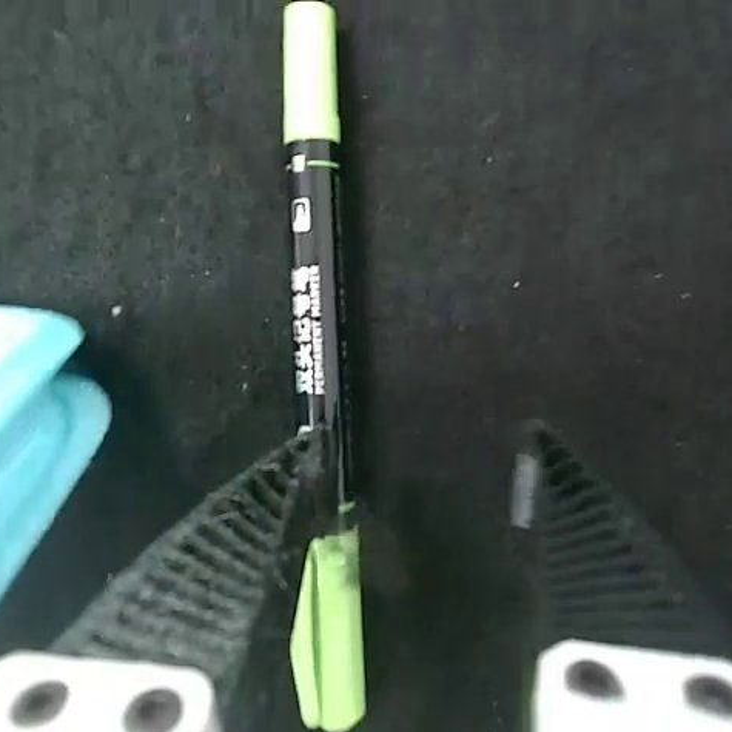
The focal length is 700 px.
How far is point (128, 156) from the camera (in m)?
0.150
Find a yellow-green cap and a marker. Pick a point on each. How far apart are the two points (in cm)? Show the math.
Yellow-green cap: pixel (312, 119), depth ≈ 13.7 cm
Marker: pixel (325, 643), depth ≈ 13.4 cm
Gap in the image plane ≈ 10.1 cm
Depth gap = 13.7 − 13.4 = 0.3 cm
Total distance = √(gap in the image plane² + depth gap²) = √(10.1² + 0.3²) = 10.1 cm
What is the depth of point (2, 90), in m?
0.152
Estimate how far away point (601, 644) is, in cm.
8.4
